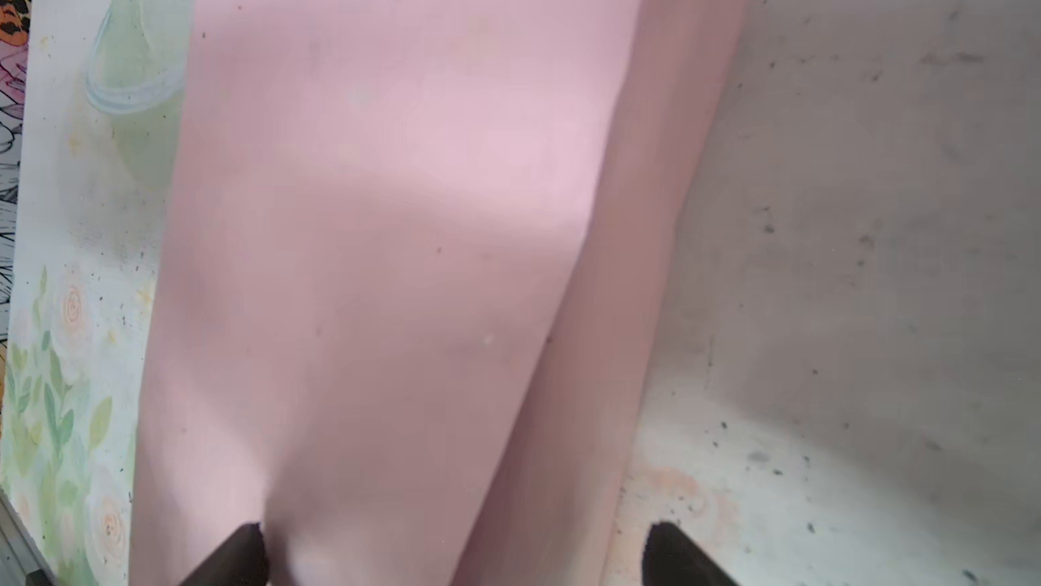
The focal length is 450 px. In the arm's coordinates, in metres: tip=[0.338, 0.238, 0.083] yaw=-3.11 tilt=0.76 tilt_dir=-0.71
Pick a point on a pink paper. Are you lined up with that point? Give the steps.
Pink paper: at (420, 19)
Spot straight below the gripper: (569, 455)
Offset right in the image: about 0.014 m, ignoring height (the point only appears left of the landing spot because of the viewpoint)
Offset up in the image: about 0.088 m
Image right, in the arm's axes = (cos(yaw), sin(yaw)) = (cos(-3.11), sin(-3.11)) = (-1.000, -0.032)
Image up, in the arm's axes = (-sin(yaw), cos(yaw)) = (0.032, -1.000)
Move = offset right * image right + offset up * image up = 0.014 * (-1.000, -0.032) + 0.088 * (0.032, -1.000) = (-0.011, -0.088) m
New position = tip + move = (0.338, 0.238) + (-0.011, -0.088) = (0.327, 0.150) m
Length of the move = sqrt((-0.011)^2 + (-0.088)^2) = 0.089 m
Lined up (within 0.02 m)? 0.089 >= 0.02, so no
